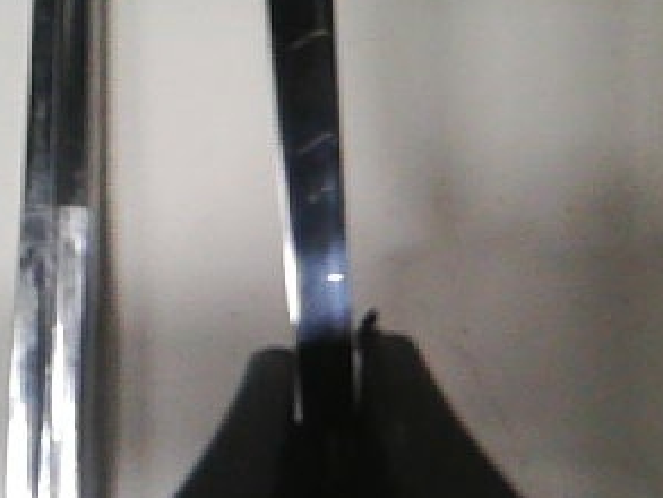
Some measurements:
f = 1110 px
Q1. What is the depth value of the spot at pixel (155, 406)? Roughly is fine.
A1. 15 centimeters

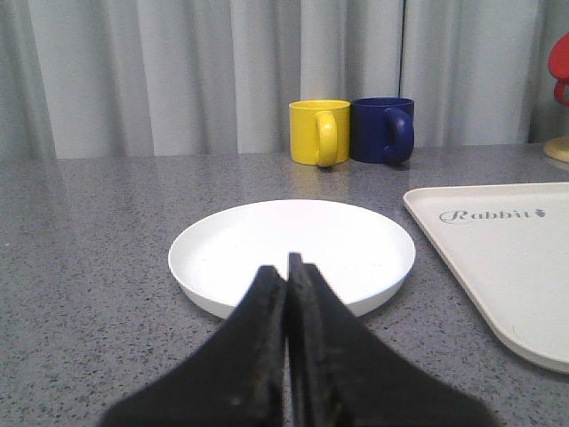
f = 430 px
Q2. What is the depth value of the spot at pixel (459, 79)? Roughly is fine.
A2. 67 centimeters

